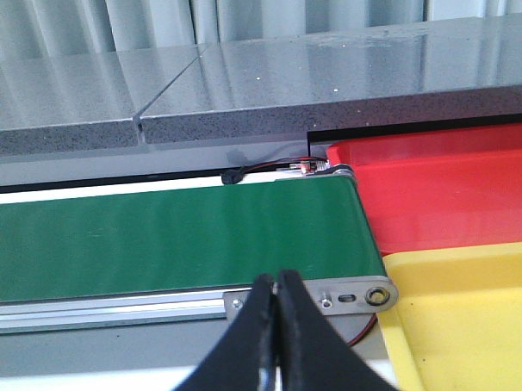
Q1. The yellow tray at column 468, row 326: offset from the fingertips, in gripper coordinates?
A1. right: 0.142 meters, down: 0.138 meters, forward: 0.168 meters

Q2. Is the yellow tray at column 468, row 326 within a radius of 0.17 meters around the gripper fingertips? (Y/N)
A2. N

